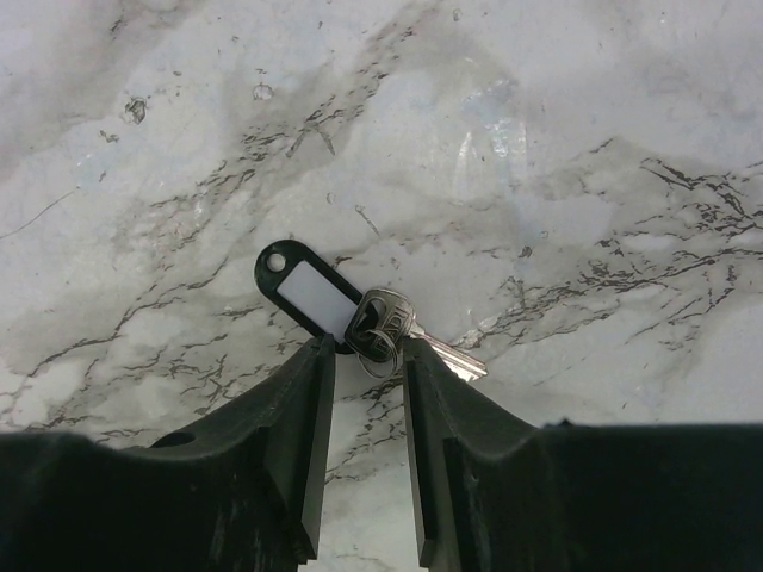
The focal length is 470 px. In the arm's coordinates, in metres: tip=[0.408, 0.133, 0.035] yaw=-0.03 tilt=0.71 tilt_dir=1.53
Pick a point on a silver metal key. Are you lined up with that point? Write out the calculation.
Silver metal key: pixel (396, 310)
Spot straight below the gripper: (368, 338)
Offset right in the image ≈ 0.010 m
Offset up in the image ≈ 0.010 m
Image right, in the arm's axes = (cos(yaw), sin(yaw)) = (cos(-0.03), sin(-0.03)) = (1.000, -0.030)
Image up, in the arm's axes = (-sin(yaw), cos(yaw)) = (0.030, 1.000)
Move = offset right · image right + offset up · image up = 0.010 · (1.000, -0.030) + 0.010 · (0.030, 1.000) = (0.010, 0.010) m
Goal = tip + move = (0.408, 0.133) + (0.010, 0.010) = (0.418, 0.143) m
Length of the move = √(0.010² + 0.010²) = 0.014 m
Lined up (within 0.02 m)? 0.014 < 0.02, so yes
